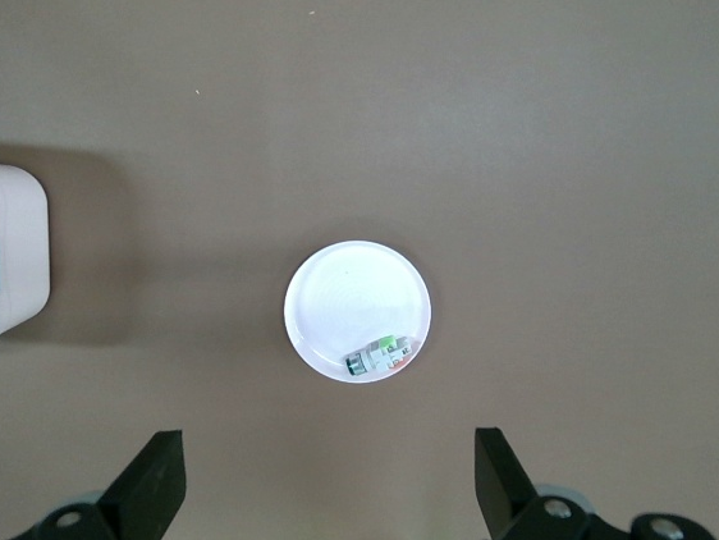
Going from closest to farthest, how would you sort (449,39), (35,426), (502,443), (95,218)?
1. (502,443)
2. (449,39)
3. (95,218)
4. (35,426)

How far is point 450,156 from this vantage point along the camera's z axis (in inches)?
23.87

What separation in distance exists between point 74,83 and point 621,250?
2.337 feet

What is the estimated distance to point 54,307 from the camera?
65.3cm

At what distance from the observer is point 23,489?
70.0 centimetres

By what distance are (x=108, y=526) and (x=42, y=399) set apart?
2.277ft

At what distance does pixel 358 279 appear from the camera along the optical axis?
629mm

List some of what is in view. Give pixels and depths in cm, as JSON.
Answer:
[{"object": "pinkish-white plate", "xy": [348, 296], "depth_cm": 63.3}]

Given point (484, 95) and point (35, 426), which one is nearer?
point (484, 95)

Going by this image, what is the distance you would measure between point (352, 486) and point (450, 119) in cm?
50.6

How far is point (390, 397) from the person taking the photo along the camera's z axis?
66.4cm

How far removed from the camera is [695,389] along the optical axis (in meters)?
0.65

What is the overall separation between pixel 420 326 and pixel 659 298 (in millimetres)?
310

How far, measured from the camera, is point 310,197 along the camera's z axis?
62.0 cm

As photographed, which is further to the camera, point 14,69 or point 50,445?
point 50,445

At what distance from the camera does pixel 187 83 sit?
59.9cm

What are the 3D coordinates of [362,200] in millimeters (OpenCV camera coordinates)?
(4, -87, 619)

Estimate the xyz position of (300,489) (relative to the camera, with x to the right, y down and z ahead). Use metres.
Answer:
(-0.082, 0.304, 0.691)
